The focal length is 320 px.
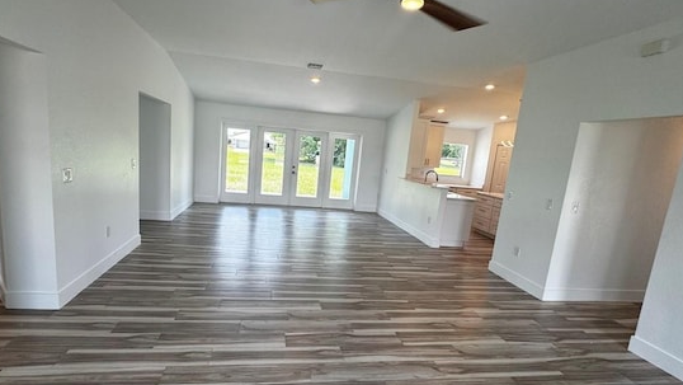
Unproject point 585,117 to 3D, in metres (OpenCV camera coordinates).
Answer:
(2.39, -0.73, 3.42)

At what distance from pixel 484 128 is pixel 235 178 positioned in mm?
6679

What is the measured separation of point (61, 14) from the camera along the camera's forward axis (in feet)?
7.73

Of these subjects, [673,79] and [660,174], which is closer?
[673,79]

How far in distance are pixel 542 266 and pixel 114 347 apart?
4.14m

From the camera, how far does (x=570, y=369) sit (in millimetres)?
2478

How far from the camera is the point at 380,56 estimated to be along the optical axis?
4202mm

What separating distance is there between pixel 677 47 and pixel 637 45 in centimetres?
32

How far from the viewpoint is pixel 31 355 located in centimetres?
189

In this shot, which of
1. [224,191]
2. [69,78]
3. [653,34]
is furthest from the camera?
[224,191]

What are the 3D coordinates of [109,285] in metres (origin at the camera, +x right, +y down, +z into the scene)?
(-2.27, 0.91, 2.94)

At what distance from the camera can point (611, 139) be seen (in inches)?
138

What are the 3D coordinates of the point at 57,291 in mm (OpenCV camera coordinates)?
(-2339, 815, 2433)

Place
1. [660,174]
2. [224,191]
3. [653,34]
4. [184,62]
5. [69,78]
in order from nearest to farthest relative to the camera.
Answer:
[69,78] → [653,34] → [660,174] → [184,62] → [224,191]

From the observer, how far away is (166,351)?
2.10m

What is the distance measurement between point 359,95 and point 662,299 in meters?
5.19

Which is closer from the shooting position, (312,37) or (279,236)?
(312,37)

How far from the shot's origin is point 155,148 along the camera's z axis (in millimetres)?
5356

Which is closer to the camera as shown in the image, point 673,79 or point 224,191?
point 673,79

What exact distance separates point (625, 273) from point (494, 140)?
197 inches

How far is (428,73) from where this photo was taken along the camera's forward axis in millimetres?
4786

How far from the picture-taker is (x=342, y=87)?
6.07m

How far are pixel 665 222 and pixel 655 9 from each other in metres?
1.62
